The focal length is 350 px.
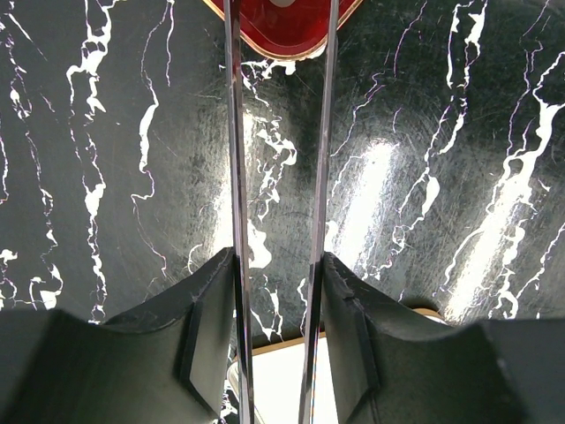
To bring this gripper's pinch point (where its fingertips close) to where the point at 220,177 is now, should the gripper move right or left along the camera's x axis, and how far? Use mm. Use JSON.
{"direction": "left", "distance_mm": 43}

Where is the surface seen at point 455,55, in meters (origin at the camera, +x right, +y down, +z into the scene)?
(0.102, -0.095, 0.202)

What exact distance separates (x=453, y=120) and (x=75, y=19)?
0.245m

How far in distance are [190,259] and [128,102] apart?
0.392ft

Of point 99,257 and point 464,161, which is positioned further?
point 99,257

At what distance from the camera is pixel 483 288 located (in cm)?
25.3

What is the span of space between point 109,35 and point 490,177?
26.1cm

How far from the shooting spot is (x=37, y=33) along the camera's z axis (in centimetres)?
21.8

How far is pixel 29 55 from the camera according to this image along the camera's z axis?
22.3 centimetres

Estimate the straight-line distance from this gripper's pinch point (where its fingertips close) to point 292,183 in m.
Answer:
0.098

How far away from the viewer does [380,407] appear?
0.067 m

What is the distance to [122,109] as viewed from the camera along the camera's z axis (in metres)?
0.230

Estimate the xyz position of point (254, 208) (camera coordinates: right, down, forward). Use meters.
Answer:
(-0.021, -0.005, 0.246)

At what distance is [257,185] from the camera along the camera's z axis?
0.241 meters

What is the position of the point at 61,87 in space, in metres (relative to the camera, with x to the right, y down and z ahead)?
(-0.149, -0.086, 0.229)

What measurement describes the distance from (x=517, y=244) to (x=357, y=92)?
155 millimetres

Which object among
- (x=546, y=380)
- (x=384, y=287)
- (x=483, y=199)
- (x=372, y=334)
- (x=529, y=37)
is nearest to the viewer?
(x=546, y=380)

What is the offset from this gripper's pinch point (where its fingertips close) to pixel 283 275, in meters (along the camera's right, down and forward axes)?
(0.002, 0.026, 0.114)

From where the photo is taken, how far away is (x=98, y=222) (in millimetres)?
262

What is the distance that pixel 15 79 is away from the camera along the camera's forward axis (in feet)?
0.753

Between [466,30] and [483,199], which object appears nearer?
[466,30]

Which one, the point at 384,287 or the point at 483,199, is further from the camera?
the point at 384,287

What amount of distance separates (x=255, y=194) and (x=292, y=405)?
0.203 meters

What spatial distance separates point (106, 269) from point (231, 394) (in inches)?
6.16

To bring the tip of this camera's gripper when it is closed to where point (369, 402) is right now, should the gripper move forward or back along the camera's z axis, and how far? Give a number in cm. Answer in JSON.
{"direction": "back", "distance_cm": 7.9}

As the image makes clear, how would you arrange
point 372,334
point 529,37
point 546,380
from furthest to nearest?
1. point 529,37
2. point 372,334
3. point 546,380

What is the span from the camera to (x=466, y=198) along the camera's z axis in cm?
23.1
